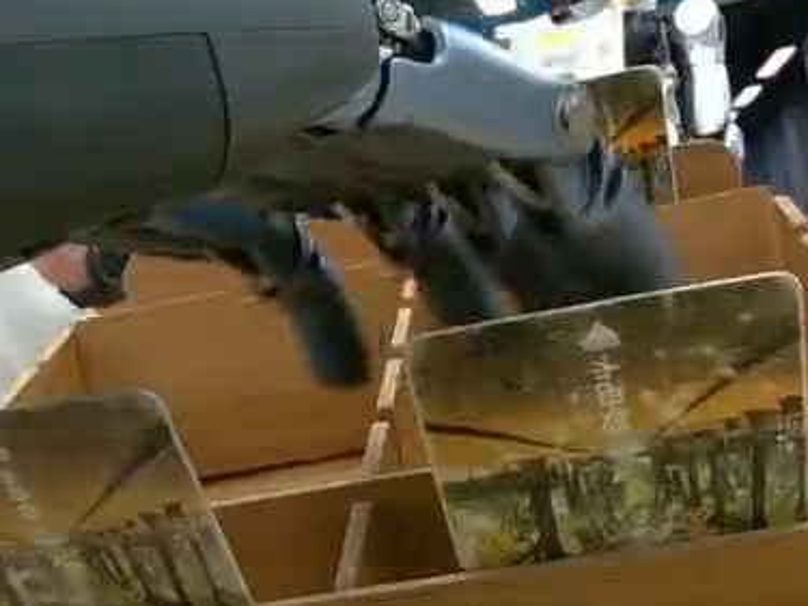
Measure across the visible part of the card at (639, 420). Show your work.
Physical size ≈ 5.5 cm
Edges: (430, 453), (805, 395)
Size in pixels = √((805 - 430)² + (453 - 395)²) = 379 px
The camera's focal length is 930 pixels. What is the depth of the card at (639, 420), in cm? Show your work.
Distance = focal length · physical size / size in pixels = 930 · 5.5 / 379 = 13.5 cm
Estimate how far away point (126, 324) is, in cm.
25.2
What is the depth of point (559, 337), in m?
0.13
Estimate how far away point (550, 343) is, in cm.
12.8
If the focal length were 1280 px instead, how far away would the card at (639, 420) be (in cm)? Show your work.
Distance = focal length · physical size / size in pixels = 1280 · 5.5 / 379 = 18.6 cm
